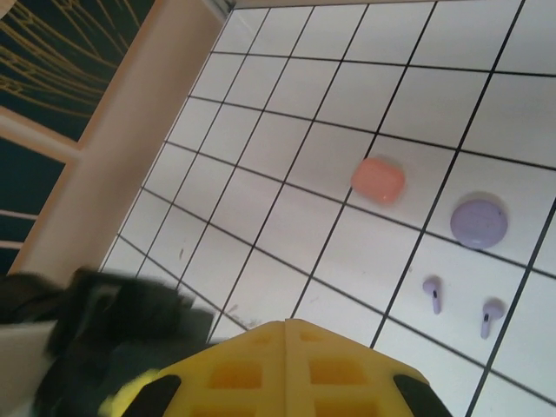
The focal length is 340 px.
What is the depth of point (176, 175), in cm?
61.5
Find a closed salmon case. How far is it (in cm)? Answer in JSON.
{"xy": [378, 180], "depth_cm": 39.7}
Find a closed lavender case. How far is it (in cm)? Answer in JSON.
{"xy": [479, 222], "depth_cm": 33.1}
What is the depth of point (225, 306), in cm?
47.6
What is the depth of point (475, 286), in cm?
33.2
